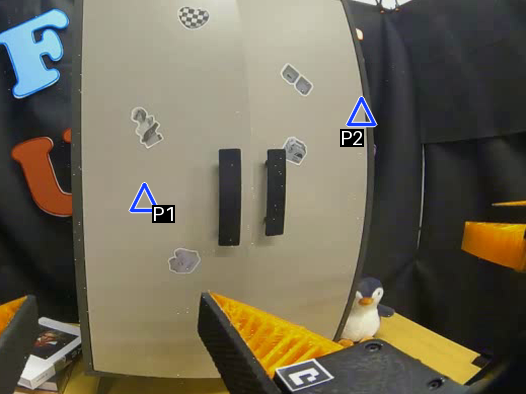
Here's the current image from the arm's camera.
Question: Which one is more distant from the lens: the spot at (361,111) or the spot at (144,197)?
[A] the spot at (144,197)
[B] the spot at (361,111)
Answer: B

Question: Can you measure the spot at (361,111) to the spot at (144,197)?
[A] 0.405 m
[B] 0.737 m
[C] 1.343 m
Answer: A

